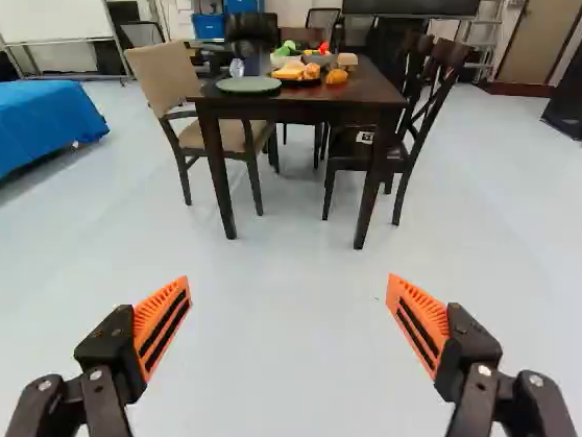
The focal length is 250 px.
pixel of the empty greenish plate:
(249, 83)
